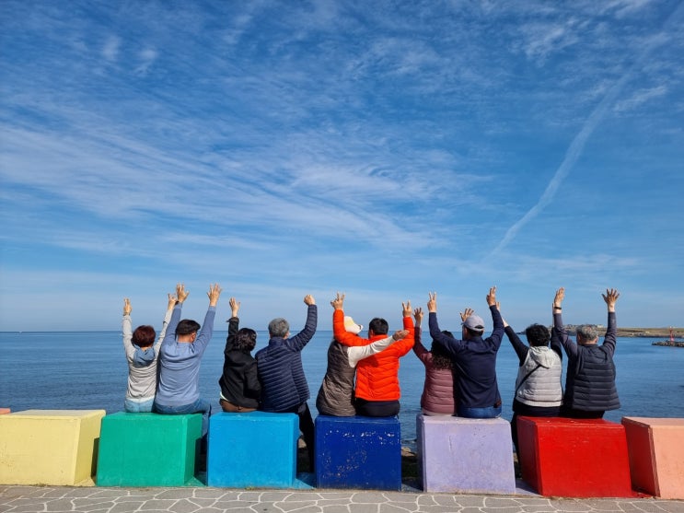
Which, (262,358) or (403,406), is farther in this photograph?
(403,406)

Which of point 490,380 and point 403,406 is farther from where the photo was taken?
point 403,406

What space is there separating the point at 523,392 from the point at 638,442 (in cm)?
141

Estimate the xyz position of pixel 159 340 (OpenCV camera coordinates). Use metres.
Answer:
(-2.44, 1.12, 6.33)

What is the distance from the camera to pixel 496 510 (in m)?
5.00

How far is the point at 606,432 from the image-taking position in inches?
217

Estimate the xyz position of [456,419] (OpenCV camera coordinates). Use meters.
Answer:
(1.40, 1.99, 5.78)

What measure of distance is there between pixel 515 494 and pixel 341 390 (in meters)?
2.38

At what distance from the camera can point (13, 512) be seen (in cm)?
487

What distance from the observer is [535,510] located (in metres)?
5.00

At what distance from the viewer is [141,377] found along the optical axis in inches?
242

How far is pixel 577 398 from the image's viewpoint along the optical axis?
233 inches

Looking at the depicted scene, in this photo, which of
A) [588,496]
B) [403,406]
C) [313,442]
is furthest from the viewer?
[403,406]

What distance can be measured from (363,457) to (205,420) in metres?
2.41

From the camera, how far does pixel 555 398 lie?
6121 millimetres

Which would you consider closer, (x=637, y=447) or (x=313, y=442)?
(x=637, y=447)

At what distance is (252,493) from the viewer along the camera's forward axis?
5.54m

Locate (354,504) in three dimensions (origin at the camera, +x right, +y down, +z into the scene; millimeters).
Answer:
(141, 2701, 5152)

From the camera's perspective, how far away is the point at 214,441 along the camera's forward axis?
5781 mm

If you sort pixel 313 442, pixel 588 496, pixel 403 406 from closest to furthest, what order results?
pixel 588 496, pixel 313 442, pixel 403 406

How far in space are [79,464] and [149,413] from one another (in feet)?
3.28

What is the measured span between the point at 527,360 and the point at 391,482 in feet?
7.68

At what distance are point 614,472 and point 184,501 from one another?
16.1ft
